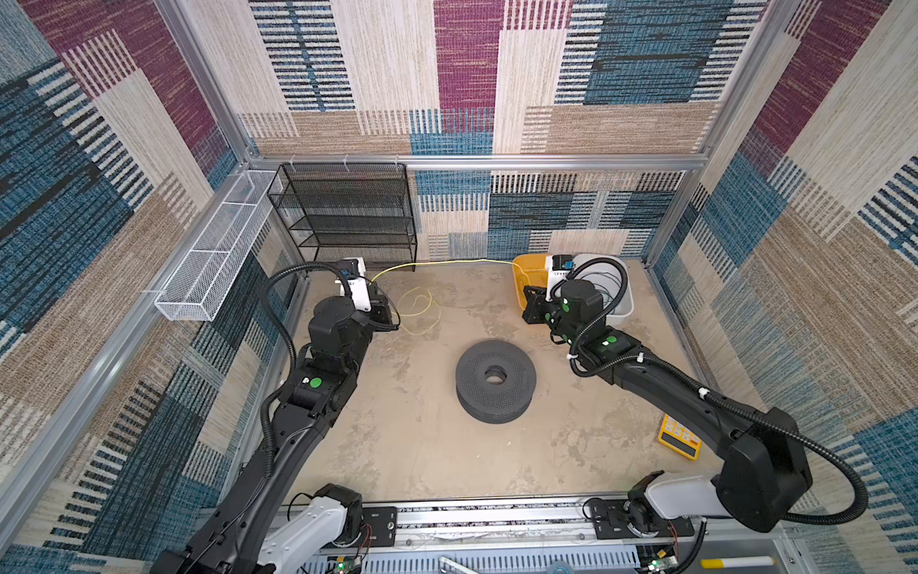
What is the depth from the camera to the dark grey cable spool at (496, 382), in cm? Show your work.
True size: about 21.0 cm
Edge pixels: (496, 339), (496, 424)
Size in the image = 424 - 339 = 85 px
Focal length: about 360 px
Distance = focal length * true size / size in the image = 360 * 21.0 / 85 = 88.9 cm
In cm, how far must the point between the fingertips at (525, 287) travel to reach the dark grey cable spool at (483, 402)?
28.6
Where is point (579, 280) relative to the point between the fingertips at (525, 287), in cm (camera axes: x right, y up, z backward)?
6.3, 0.6, 18.3
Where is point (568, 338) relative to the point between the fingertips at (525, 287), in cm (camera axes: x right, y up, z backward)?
4.9, -9.7, 16.2
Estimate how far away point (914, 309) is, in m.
0.54
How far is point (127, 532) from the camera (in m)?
0.60
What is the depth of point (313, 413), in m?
0.47
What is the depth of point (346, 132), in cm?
92.2
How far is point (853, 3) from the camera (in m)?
0.62
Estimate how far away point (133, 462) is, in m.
0.61
